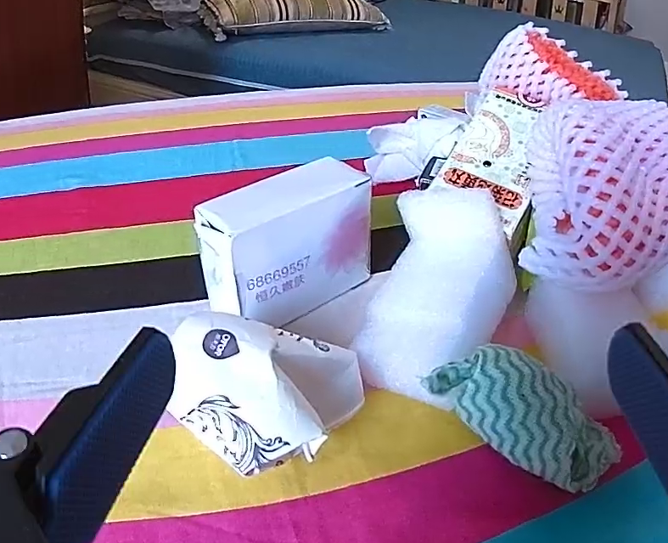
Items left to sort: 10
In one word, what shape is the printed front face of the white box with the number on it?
Rectangle
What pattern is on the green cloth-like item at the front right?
Zigzag stripes
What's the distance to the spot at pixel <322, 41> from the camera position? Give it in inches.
Looks like 55.0in.
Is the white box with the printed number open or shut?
Shut
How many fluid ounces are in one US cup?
8 fluid ounces
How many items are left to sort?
There are 10 items left to sort.
